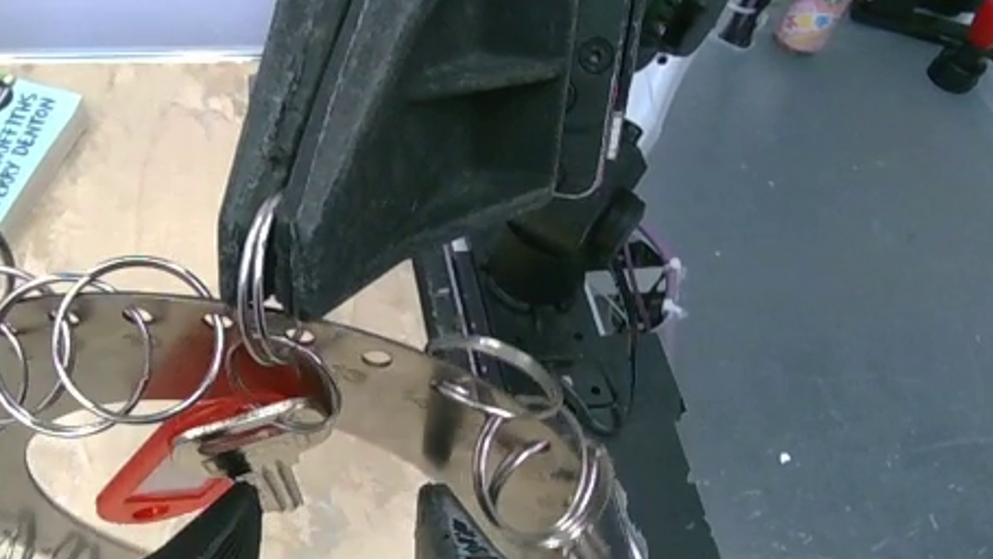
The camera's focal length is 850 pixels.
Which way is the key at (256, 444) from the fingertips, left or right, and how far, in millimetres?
left by 12mm

